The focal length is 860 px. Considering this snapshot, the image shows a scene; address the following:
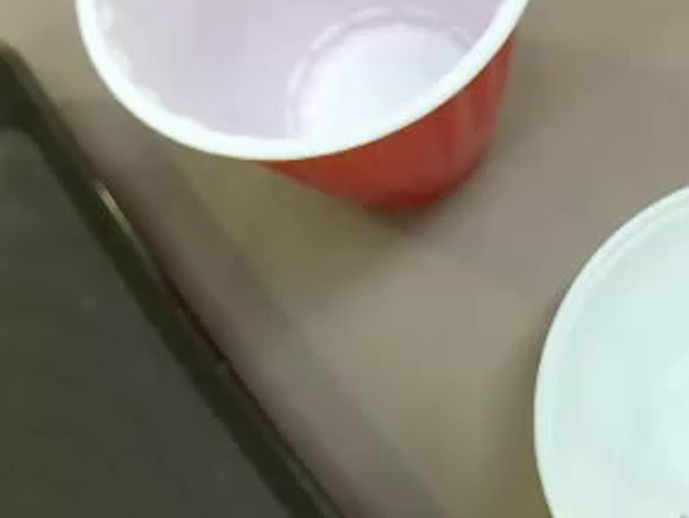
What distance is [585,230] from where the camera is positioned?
24.8 centimetres

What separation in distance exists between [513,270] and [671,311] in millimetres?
48

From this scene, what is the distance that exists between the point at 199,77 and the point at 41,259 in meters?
0.084

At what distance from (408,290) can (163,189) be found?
0.270ft

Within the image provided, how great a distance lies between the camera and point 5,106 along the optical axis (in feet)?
0.915

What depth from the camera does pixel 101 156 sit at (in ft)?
0.884

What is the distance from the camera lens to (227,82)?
241 mm

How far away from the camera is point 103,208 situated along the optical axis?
0.253 m

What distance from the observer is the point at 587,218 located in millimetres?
249

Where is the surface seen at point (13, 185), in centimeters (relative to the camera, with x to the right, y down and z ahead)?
(-11.0, -2.4, 27.2)

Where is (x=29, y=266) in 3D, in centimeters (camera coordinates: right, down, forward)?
(-10.0, 0.3, 26.4)

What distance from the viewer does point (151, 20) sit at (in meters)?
0.211

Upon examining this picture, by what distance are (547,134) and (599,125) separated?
17mm

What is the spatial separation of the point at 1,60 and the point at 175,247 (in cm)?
9.1

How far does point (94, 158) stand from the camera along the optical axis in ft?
0.881

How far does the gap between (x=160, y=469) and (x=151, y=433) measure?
11mm

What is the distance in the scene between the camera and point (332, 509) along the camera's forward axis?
22.5cm

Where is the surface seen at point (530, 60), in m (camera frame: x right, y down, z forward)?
(0.058, -0.061, 0.260)
